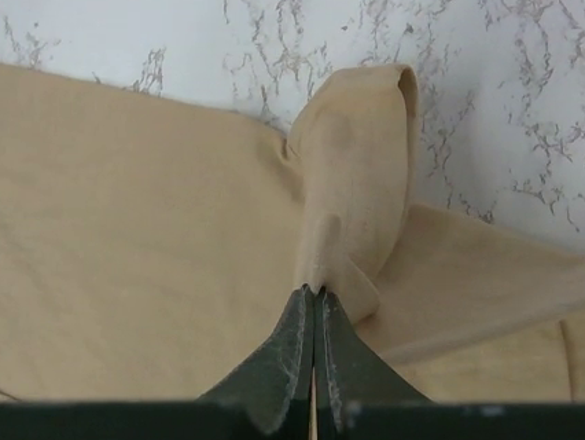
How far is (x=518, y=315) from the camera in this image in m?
0.234

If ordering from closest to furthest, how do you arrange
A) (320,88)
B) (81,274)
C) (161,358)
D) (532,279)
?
(532,279) → (320,88) → (161,358) → (81,274)

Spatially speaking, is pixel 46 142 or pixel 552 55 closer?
pixel 552 55

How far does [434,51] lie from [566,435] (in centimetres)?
27.7

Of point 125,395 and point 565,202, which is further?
point 125,395

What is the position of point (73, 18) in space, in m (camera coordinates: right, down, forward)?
(-0.151, -0.139, 0.381)

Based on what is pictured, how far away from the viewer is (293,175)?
0.991 ft

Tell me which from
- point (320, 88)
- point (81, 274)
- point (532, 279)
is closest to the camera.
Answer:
point (532, 279)

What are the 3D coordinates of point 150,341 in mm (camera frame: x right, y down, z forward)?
(-84, 72, 322)

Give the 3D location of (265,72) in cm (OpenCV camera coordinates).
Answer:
(-1.5, -8.7, 31.9)

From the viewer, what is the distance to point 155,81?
1.139 feet

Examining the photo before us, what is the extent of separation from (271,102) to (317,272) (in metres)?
0.183

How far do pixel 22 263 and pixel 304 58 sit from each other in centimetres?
23.0

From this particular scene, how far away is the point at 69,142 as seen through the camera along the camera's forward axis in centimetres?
36.6

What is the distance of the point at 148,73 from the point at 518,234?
9.62 inches

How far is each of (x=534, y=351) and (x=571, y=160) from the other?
9.3cm

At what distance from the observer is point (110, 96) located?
0.359 m

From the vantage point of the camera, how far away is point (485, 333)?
237 millimetres

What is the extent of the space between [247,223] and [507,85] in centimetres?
15.7

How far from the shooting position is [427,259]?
0.848ft

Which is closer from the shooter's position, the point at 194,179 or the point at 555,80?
the point at 555,80

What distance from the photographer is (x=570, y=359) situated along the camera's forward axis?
23.4cm

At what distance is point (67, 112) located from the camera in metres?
0.370
